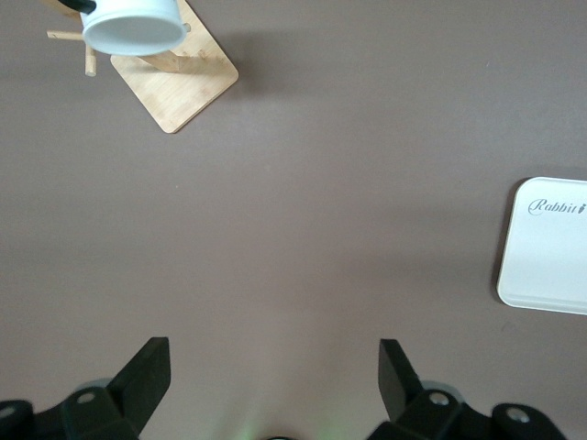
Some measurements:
### How far are the pincers' tips from the mug in cm? No need to be exact. Number only.
32

